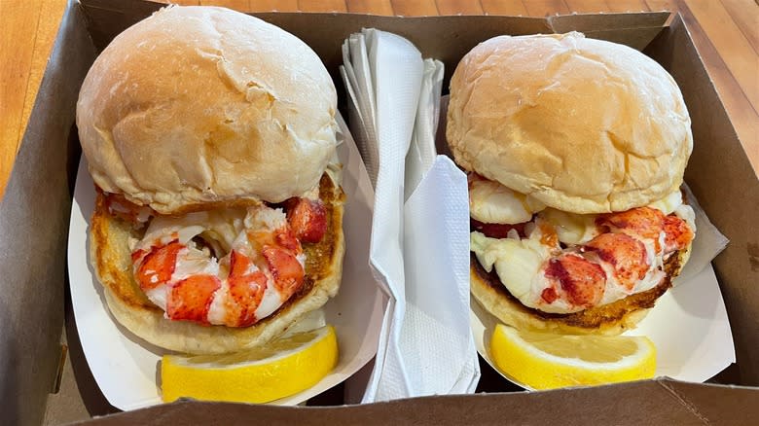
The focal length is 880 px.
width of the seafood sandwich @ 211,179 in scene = 97 millimeters
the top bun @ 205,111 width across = 102 millimeters
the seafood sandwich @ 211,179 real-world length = 139 millimeters
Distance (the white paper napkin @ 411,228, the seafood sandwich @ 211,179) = 87 millimeters
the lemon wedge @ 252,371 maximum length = 68 millimeters
